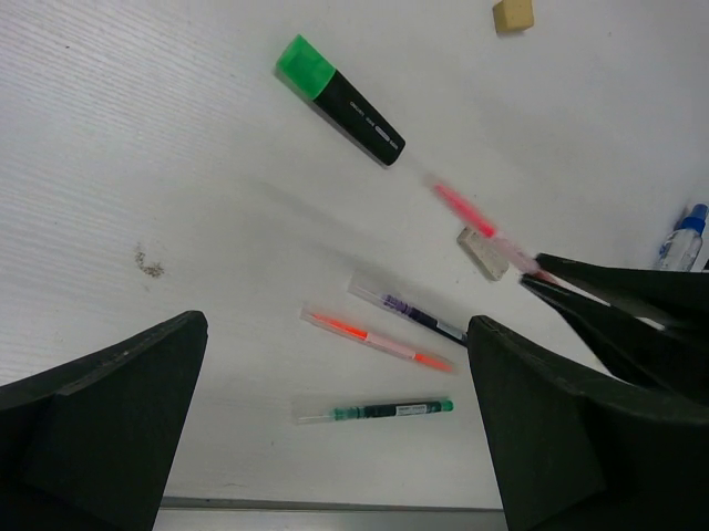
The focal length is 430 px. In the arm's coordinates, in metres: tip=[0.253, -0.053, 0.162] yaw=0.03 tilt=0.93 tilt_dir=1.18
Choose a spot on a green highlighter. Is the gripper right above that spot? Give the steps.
Green highlighter: pixel (338, 100)
Spot straight below the gripper: (231, 286)
Gap right in the picture ≈ 0.067 m
Gap up in the picture ≈ 0.123 m
Picture right, in the arm's axes = (cos(yaw), sin(yaw)) = (cos(0.03), sin(0.03)) = (1.000, 0.030)
Picture up, in the arm's axes = (-sin(yaw), cos(yaw)) = (-0.030, 1.000)
Move = gap right × picture right + gap up × picture up = 0.067 × (1.000, 0.030) + 0.123 × (-0.030, 1.000) = (0.063, 0.125) m
Goal = tip + move = (0.253, -0.053) + (0.063, 0.125) = (0.316, 0.072) m
Length of the move = √(0.063² + 0.125²) = 0.140 m
Lined up (within 0.02 m)? 0.140 ≥ 0.02, so no
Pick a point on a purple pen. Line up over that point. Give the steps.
Purple pen: pixel (406, 311)
Spot straight below the gripper: (231, 286)
Gap right in the picture ≈ 0.130 m
Gap up in the picture ≈ -0.024 m
Picture right, in the arm's axes = (cos(yaw), sin(yaw)) = (cos(0.03), sin(0.03)) = (1.000, 0.030)
Picture up, in the arm's axes = (-sin(yaw), cos(yaw)) = (-0.030, 1.000)
Move = gap right × picture right + gap up × picture up = 0.130 × (1.000, 0.030) + (-0.024) × (-0.030, 1.000) = (0.131, -0.020) m
Goal = tip + move = (0.253, -0.053) + (0.131, -0.020) = (0.384, -0.073) m
Length of the move = √(0.131² + (-0.020)²) = 0.133 m
Lined up already (within 0.02 m)? 0.133 ≥ 0.02, so no
